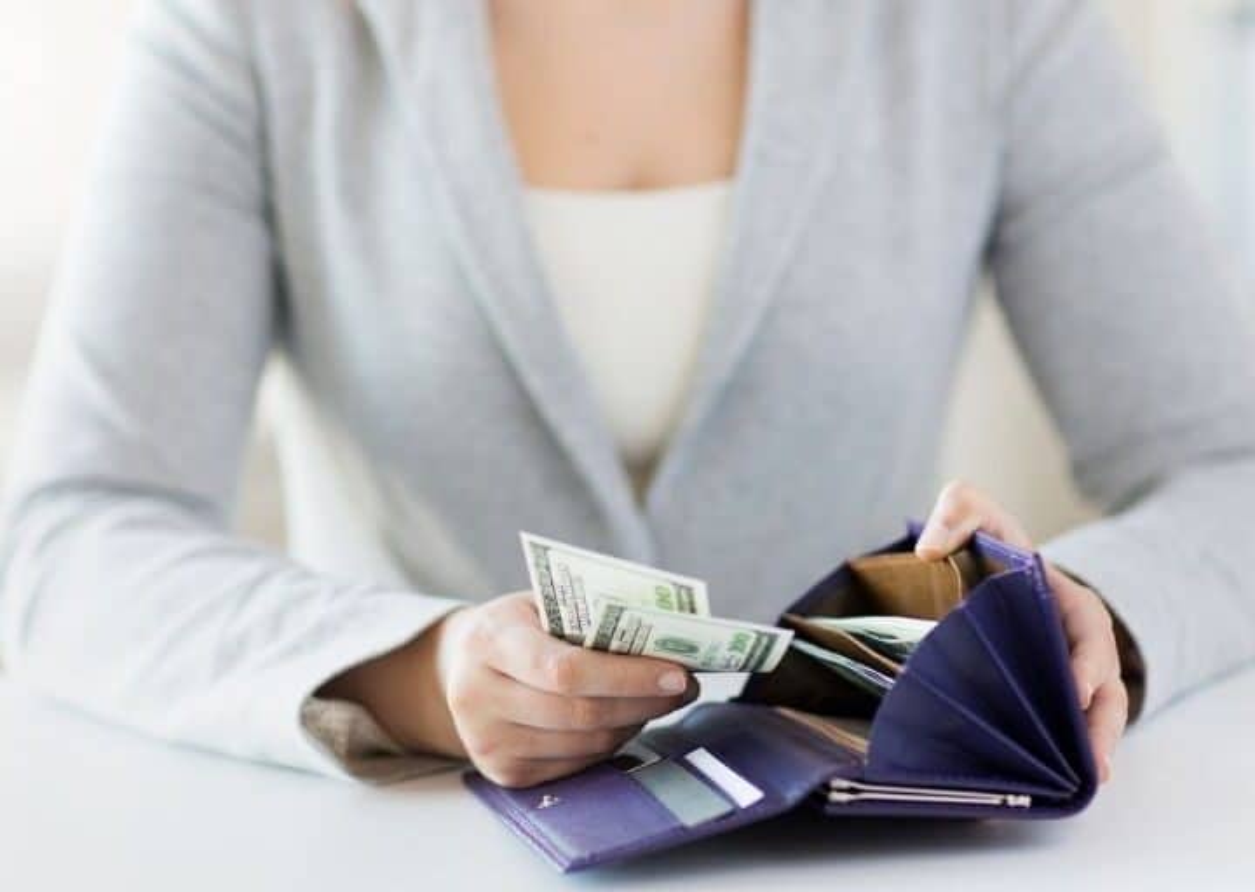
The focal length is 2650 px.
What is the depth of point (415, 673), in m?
1.47
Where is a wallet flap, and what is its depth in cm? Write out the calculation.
Location: (671, 788)
Edge pixels: (511, 826), (853, 753)
Size in the image = √((853 − 511)² + (826 − 753)²) = 350 px
Physical size ≈ 17.0 cm
Depth = focal length × physical size ÷ size in the image = 2650 × 17.0 ÷ 350 = 128.7 cm
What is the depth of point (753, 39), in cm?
198.8
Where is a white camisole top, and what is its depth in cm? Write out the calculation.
Location: (635, 297)
Edge pixels: (624, 192), (642, 492)
Size in the image = √((642 − 624)² + (492 − 192)²) = 301 px
Physical size ≈ 22.2 cm
Depth = focal length × physical size ÷ size in the image = 2650 × 22.2 ÷ 301 = 195.4 cm
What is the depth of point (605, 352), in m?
1.97
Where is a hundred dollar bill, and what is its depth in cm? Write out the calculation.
Location: (687, 638)
Edge pixels: (593, 626), (786, 650)
Size in the image = √((786 − 593)² + (650 − 626)²) = 194 px
Physical size ≈ 9.7 cm
Depth = focal length × physical size ÷ size in the image = 2650 × 9.7 ÷ 194 = 132.5 cm
